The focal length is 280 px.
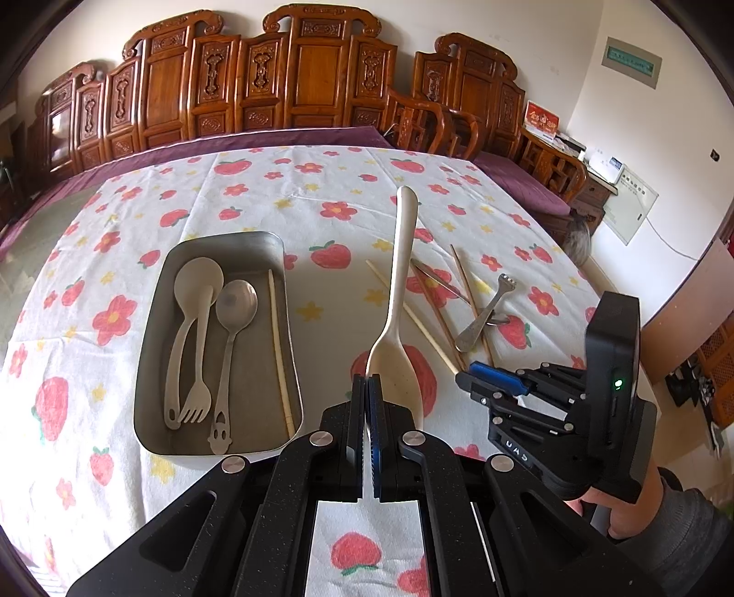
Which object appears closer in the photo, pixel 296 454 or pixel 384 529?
pixel 296 454

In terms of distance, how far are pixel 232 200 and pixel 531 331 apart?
0.473 meters

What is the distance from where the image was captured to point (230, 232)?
0.339 m

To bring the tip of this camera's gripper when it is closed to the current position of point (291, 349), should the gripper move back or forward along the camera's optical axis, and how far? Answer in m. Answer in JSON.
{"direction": "forward", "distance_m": 0.102}

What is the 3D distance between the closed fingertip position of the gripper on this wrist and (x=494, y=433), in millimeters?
104

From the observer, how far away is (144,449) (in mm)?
159

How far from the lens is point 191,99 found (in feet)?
2.549

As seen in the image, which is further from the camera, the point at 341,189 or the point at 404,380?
the point at 341,189

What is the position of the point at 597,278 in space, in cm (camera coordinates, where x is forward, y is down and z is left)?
(136.9, -21.8, -149.9)

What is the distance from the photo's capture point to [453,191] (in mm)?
527

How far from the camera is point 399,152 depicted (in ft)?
2.069

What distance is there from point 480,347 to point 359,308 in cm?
13.5

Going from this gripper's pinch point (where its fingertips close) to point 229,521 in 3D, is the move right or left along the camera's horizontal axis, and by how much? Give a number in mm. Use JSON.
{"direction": "left", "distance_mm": 32}

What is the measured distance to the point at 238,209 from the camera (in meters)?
0.374

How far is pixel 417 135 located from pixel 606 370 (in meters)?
0.992

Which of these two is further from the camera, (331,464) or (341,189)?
(341,189)

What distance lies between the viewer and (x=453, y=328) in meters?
0.295

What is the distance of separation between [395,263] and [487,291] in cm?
24.3

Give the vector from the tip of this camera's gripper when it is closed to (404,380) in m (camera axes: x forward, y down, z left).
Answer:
(0.009, -0.001, -0.019)

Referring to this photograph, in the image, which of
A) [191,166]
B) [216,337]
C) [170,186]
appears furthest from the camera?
[191,166]

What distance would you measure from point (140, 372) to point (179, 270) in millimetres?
128

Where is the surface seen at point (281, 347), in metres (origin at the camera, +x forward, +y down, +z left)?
(0.243, 0.031, 0.076)

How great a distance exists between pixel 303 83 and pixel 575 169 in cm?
132.1

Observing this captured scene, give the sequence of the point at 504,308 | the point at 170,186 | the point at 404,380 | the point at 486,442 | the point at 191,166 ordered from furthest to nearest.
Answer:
the point at 191,166 > the point at 170,186 > the point at 504,308 > the point at 486,442 > the point at 404,380

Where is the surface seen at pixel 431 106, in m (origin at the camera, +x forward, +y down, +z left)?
(0.702, -0.649, -0.205)

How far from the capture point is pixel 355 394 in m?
0.106

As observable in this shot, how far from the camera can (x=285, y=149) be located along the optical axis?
1.796ft
